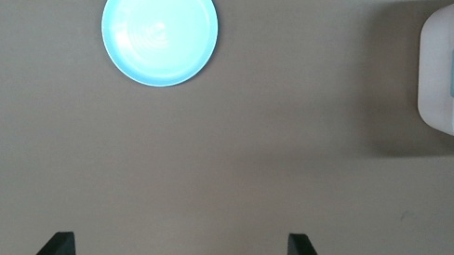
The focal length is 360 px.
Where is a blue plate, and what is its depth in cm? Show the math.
Position in the image: (161, 27)
Endpoints: (101, 26), (218, 26)
Apparent span = 218 - 101 = 117 px
Real span ≈ 18.5 cm
Depth = focal length * real span / apparent span = 360 * 18.5 / 117 = 56.9 cm
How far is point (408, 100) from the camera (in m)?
0.599
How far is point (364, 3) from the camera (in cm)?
57.8
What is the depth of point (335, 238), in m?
0.636
